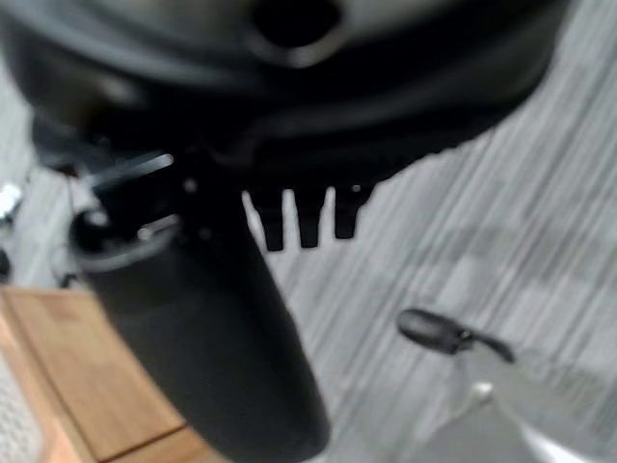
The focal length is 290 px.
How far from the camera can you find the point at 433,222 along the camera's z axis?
603 mm

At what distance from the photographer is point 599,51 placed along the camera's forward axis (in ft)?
1.72

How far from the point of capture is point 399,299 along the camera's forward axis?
1.997 feet

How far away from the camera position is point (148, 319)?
6.3cm

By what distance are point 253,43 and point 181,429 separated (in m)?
0.47

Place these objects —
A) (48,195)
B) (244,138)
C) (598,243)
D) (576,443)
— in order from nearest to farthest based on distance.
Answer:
(244,138) < (576,443) < (598,243) < (48,195)

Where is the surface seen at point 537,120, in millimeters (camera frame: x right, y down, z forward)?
(441, -232, 556)

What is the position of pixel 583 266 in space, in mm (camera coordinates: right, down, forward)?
(473, 43, 495)

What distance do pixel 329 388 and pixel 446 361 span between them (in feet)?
0.84

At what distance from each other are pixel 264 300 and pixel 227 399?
0.094ft

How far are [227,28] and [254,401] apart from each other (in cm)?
8.5

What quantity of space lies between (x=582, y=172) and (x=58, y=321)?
0.90 meters

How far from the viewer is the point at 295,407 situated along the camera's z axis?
0.09 metres

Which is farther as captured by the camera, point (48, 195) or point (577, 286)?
point (48, 195)

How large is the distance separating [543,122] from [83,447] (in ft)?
2.82

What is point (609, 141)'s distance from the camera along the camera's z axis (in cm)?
50.4

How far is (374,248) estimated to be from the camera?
0.65 metres

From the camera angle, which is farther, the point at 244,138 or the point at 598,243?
the point at 598,243

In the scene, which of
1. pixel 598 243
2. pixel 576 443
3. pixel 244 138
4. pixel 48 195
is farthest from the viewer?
pixel 48 195

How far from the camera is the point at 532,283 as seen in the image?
1.713 feet

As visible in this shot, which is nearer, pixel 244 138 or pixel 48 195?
pixel 244 138

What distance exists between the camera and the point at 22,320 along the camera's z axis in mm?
412

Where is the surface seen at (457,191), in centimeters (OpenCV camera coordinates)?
(30.5, -10.2, 59.2)
